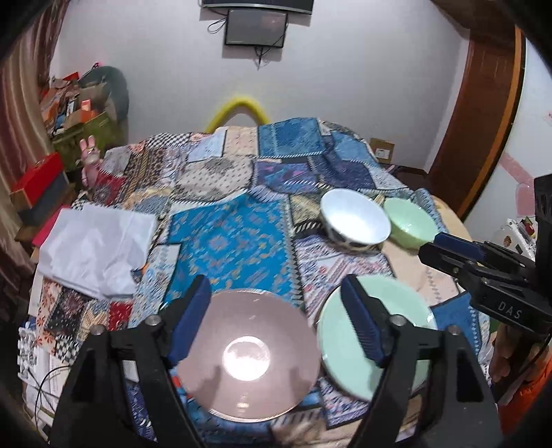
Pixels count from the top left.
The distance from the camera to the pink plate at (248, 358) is 9 in.
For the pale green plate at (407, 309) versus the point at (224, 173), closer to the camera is the pale green plate at (407, 309).
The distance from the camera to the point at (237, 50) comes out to 43 in.
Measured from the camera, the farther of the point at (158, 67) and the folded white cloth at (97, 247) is the point at (158, 67).
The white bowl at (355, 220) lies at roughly 16 in from the camera.
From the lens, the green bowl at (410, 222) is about 17 in away.
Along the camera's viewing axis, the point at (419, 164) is 79 in out.
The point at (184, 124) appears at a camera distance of 55 in.
